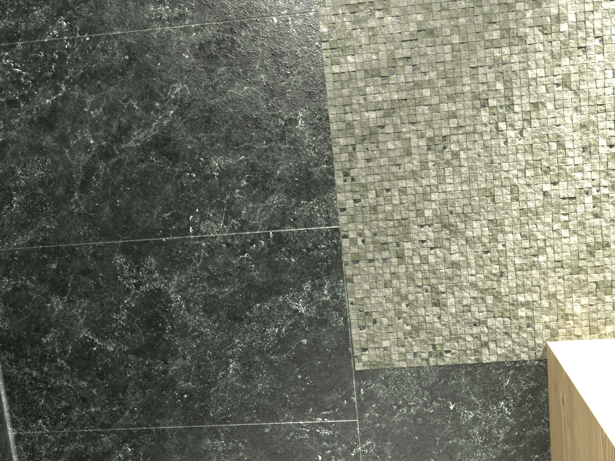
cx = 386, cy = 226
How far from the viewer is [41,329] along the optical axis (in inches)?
59.2

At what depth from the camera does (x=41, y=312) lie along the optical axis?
150 cm

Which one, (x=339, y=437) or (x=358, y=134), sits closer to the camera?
(x=358, y=134)

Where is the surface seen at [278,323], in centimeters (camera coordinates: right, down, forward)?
(-30, 27, 145)

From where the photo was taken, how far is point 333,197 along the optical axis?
1.39 meters

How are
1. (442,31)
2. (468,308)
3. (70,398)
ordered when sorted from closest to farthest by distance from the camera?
(442,31) < (468,308) < (70,398)

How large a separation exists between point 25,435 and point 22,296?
1.39 ft

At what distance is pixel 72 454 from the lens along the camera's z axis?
1551mm

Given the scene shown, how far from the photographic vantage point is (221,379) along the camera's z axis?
148 centimetres

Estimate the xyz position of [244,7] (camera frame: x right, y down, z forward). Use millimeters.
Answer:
(-362, -560, 1340)

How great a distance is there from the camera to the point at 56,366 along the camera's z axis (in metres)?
1.52

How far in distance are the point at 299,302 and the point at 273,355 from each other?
17 cm

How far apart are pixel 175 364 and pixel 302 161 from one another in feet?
2.25

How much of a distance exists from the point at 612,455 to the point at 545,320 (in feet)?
1.65

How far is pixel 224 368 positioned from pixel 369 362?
0.41m

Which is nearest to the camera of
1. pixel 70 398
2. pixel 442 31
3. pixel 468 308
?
pixel 442 31

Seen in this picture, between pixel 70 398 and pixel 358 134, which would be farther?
pixel 70 398

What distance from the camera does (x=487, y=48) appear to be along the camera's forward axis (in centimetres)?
131

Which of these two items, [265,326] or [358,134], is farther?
[265,326]

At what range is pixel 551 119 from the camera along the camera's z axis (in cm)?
132

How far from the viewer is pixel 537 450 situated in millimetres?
1444

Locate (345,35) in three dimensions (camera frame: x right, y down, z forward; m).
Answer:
(-0.10, -0.48, 1.33)

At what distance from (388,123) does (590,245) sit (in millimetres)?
607
